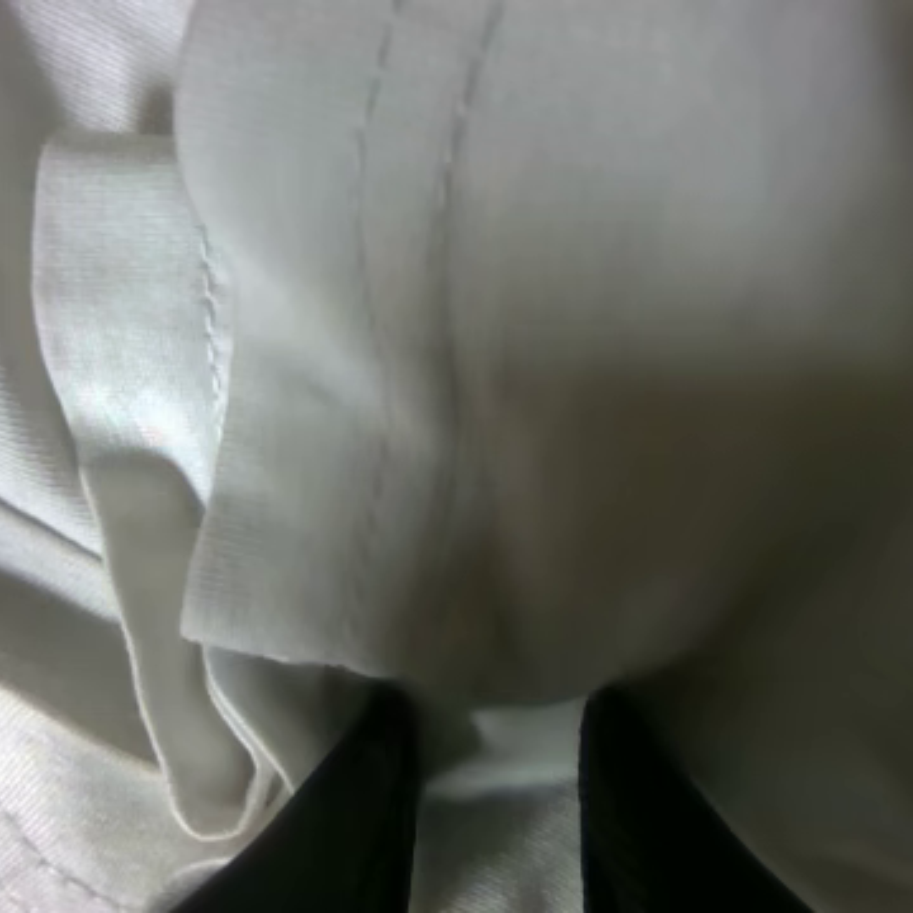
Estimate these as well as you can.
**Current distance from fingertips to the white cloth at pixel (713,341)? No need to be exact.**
2 inches

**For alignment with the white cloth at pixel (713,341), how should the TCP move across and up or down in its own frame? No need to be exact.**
1 inch to the right / 2 inches up

